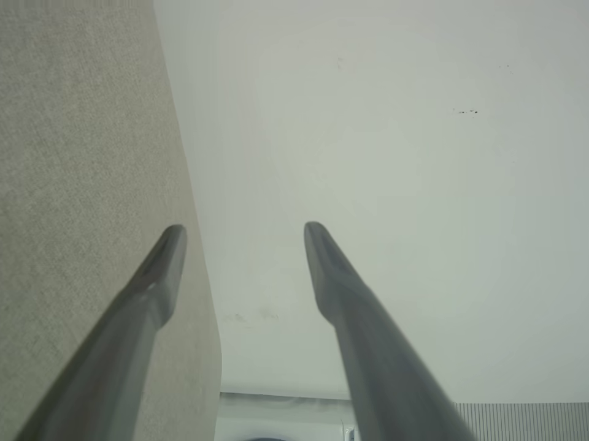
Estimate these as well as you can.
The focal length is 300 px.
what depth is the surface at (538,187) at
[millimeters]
The surface at (538,187) sits about 616mm away.
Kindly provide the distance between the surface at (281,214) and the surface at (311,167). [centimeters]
Approximately 12.1cm.
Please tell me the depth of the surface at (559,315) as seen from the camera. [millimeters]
I'd say 804mm.
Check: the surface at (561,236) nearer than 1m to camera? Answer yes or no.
Yes.
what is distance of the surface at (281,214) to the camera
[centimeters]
Maybe 66.2cm.
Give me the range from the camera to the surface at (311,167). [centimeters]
That's 62.6cm.
